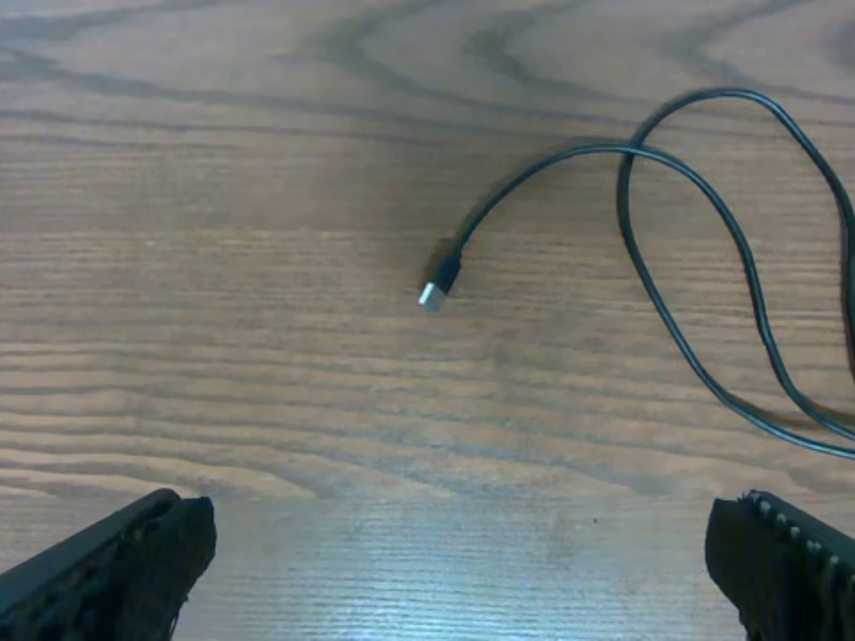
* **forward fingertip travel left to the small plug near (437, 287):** 22 centimetres.
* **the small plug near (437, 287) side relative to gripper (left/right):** Left.
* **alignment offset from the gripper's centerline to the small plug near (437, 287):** Left: 1 centimetre / down: 5 centimetres.
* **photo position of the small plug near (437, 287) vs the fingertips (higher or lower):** Higher.
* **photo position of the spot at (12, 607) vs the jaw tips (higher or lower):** Lower.
